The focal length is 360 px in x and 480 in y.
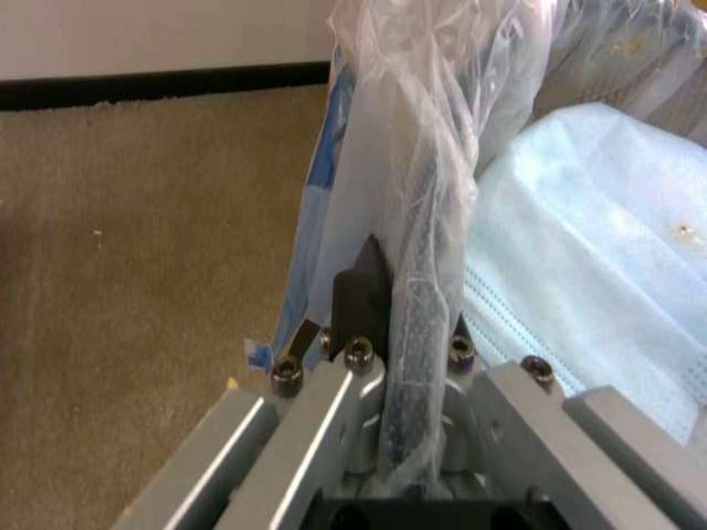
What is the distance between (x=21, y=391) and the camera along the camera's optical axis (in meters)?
0.502

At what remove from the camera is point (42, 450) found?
471 mm

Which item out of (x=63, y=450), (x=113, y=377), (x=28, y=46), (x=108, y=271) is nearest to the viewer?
(x=63, y=450)

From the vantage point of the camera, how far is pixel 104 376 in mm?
532

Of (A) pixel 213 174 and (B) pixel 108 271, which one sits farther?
(A) pixel 213 174

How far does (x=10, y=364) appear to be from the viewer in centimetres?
51.8

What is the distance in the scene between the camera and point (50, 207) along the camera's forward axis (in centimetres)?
66.7

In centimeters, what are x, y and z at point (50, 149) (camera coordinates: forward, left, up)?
(74.1, 63.7, 18.3)

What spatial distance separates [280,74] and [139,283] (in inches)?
23.12

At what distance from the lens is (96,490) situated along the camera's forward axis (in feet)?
1.506

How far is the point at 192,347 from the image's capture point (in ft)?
1.901

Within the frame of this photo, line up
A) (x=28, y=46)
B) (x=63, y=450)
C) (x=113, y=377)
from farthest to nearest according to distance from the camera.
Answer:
1. (x=28, y=46)
2. (x=113, y=377)
3. (x=63, y=450)

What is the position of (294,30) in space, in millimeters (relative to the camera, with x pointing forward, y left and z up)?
(954, 164, 471)

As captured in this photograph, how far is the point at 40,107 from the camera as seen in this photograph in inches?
31.05

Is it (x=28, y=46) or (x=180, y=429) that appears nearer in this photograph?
(x=180, y=429)

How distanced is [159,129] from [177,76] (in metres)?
0.128

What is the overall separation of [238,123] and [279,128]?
99 millimetres

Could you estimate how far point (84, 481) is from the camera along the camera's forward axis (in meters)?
0.461

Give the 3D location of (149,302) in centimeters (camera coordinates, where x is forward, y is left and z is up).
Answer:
(60.5, 34.9, -4.6)

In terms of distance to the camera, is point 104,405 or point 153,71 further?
point 153,71

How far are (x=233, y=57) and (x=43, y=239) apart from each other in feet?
1.738

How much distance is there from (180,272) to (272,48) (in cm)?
54.9

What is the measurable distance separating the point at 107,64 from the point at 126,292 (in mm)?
465
